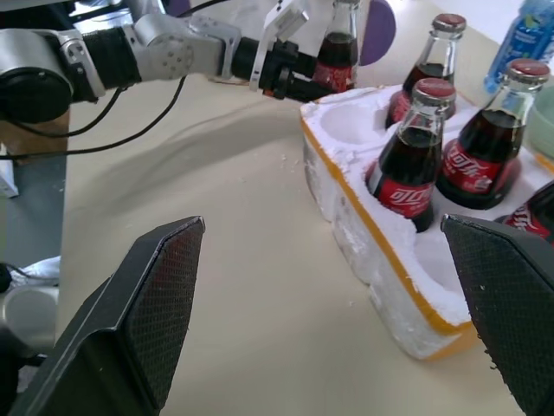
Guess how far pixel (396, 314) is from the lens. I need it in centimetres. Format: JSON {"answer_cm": 26.3}
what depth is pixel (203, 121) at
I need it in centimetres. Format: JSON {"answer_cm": 51.1}
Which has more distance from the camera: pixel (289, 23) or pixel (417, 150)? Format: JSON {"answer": "pixel (289, 23)"}
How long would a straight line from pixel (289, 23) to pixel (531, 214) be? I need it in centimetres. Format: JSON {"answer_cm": 28.9}
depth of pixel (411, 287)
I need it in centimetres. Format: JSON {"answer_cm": 22.8}
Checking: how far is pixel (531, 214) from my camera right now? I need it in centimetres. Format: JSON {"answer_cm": 23.7}
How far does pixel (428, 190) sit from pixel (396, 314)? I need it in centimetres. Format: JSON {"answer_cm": 9.9}
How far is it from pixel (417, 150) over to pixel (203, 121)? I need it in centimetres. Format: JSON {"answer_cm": 34.8}
